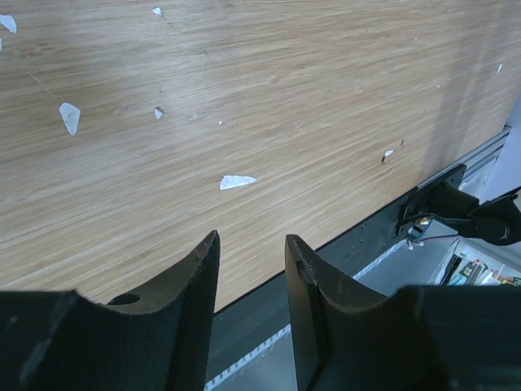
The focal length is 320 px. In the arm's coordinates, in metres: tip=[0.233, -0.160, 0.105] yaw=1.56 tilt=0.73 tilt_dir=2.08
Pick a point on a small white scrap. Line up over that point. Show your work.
Small white scrap: pixel (230, 181)
Spot straight below the gripper: (169, 167)
Error right in the picture ≈ 0.048 m
Error up in the picture ≈ -0.027 m
Picture right, in the arm's axes = (cos(yaw), sin(yaw)) = (cos(1.56), sin(1.56)) = (0.011, 1.000)
Picture up, in the arm's axes = (-sin(yaw), cos(yaw)) = (-1.000, 0.011)
Move = error right · picture right + error up · picture up = 0.048 · (0.011, 1.000) + (-0.027) · (-1.000, 0.011) = (0.028, 0.048) m
Target = tip + move = (0.233, -0.160) + (0.028, 0.048) = (0.261, -0.112) m
Distance to move = √(0.028² + 0.048²) = 0.056 m
Lined up already (within 0.02 m)? 0.056 ≥ 0.02, so no
